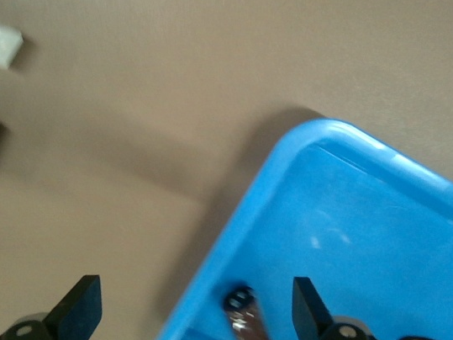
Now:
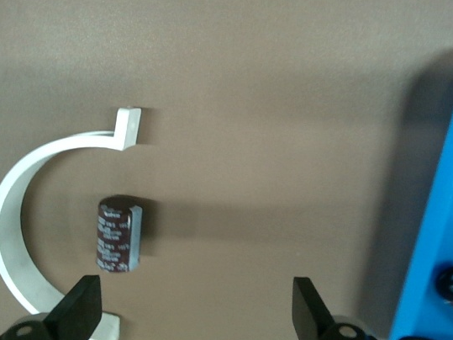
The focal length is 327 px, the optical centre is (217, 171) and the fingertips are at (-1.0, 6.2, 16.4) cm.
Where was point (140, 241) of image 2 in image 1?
out of view
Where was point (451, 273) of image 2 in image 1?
[238, 290]
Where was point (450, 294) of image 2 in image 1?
[226, 305]
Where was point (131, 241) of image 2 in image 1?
out of view
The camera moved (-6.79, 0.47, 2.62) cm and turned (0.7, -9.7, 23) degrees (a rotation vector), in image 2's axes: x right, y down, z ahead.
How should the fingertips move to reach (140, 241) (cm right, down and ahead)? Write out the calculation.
Same point in image 1: out of view, so can't triangulate
Depth: about 24.5 cm
Right of the camera = (x - centre x) * depth / focal length = (140 - 217) * 24.5 / 327 = -5.8 cm
Down from the camera = (y - centre y) * depth / focal length = (241 - 171) * 24.5 / 327 = 5.2 cm
From the fingertips = (right, down, depth) - fingertips = (-5.8, 5.2, 24.5) - (-1.0, 6.2, 16.4) = (-4.8, -1.0, 8.1) cm
Between the fingers? no
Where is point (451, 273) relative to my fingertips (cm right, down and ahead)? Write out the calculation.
Same point in image 1: (238, 290)
Lens distortion: small
With the camera's turn undone = (238, 290) rotated by (-0.7, 9.7, -23) degrees = (342, 269)
Shift in x = 342 - 451 = -109 px
Pixels from centre = 342 - 217 = 125 px
Depth = (focal length * move right - pixels from centre * move ahead) / shift = (327 * (-6.79) - 125 * 2.62) / (-109) = (-2220.33 - 327.5) / (-109) = -2547.83 / (-109) = 23.4 cm
Right of the camera: about 17.0 cm
Down from the camera: about 7.4 cm
From the fingertips = (right, down, depth) - fingertips = (17.0, 7.4, 23.4) - (-1.0, 6.2, 16.4) = (18.0, 1.2, 7.0) cm
Between the fingers? no
